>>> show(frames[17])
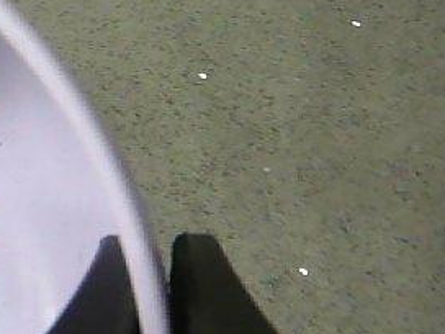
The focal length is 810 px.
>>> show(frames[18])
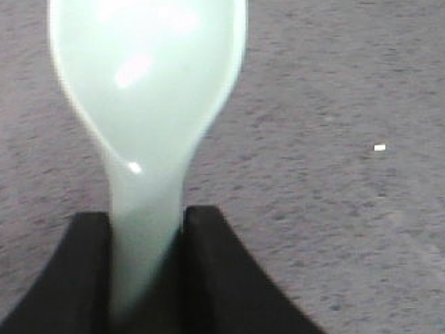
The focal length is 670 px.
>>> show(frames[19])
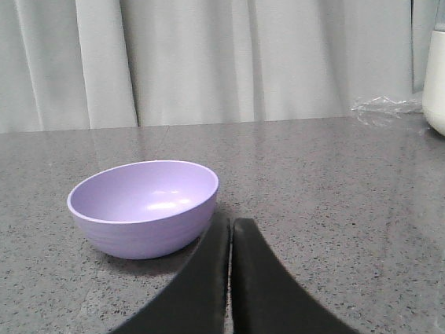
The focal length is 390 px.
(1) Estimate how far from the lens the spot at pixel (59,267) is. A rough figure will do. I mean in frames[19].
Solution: 35 cm
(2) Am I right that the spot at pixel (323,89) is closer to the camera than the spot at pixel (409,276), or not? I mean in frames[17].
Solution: No
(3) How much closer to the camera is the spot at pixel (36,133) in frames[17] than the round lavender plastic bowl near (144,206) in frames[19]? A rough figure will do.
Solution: 26 cm
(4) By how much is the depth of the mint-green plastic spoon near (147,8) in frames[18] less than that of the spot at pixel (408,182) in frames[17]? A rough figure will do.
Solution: 38 cm
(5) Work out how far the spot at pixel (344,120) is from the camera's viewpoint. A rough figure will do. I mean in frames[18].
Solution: 43 cm
